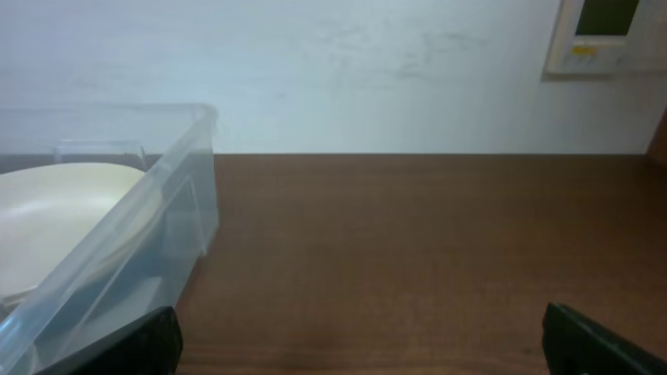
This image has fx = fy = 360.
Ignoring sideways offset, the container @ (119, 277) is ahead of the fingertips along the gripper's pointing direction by 11.4 centimeters.
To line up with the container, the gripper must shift left.
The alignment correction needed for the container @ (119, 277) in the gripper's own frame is 15.0 centimeters left and 7.3 centimeters down.
